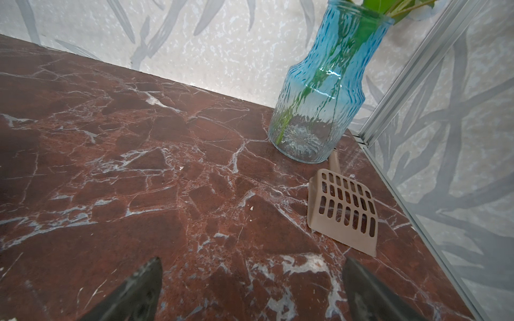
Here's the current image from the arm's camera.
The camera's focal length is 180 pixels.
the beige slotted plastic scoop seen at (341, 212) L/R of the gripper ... right
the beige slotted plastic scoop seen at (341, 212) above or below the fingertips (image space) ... above
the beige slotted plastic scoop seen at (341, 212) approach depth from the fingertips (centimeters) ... 11.5
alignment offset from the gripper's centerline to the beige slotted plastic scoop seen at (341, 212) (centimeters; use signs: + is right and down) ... (11.3, 6.7)
